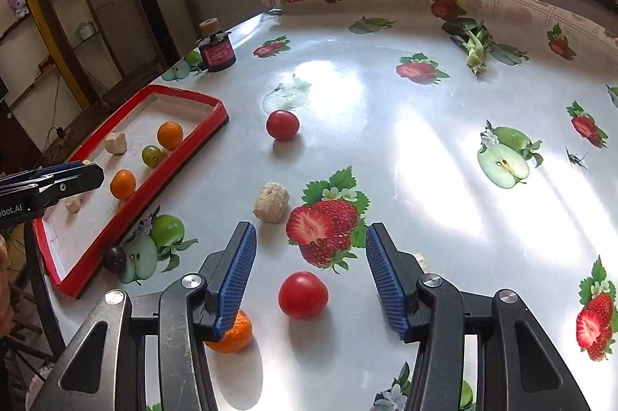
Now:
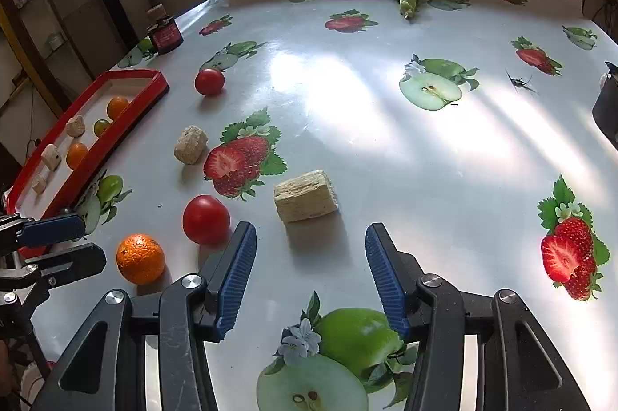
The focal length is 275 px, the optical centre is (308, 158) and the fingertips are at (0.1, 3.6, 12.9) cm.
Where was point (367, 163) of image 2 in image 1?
[453, 243]
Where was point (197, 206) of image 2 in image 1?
[297, 284]
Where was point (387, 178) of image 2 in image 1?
[470, 260]
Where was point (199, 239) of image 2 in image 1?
[295, 315]
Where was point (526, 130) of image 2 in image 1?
[577, 210]
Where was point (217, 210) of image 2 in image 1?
[317, 288]
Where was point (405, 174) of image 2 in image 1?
[485, 256]
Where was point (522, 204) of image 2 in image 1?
[568, 284]
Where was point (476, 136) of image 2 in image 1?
[541, 218]
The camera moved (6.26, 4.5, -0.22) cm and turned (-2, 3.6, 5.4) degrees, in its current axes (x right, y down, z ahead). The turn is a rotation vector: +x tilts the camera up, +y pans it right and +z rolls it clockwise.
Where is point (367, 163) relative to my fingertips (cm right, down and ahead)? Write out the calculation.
In image 1: (453, 243)
Lens distortion: too large to triangulate
Depth by eye ≈ 19.4 cm
Right of the camera = (x - centre x) × depth / focal length = (367 - 308) × 19.4 / 275 = 4.2 cm
Down from the camera = (y - centre y) × depth / focal length = (163 - 158) × 19.4 / 275 = 0.4 cm
From the fingertips = (right, down, depth) - fingertips = (4.2, 0.4, 19.4) - (0.1, 3.6, 12.9) = (4.1, -3.2, 6.5) cm
Between the fingers? no
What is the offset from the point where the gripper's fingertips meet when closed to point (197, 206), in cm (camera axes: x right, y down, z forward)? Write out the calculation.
In image 1: (297, 284)
Lens distortion: too large to triangulate
Depth by eye ≈ 16.3 cm
Right of the camera ≈ -7.1 cm
Down from the camera ≈ 3.1 cm
From the fingertips = (right, down, depth) - fingertips = (-7.1, 3.1, 16.3) - (0.1, 3.6, 12.9) = (-7.2, -0.5, 3.4) cm
Between the fingers? no
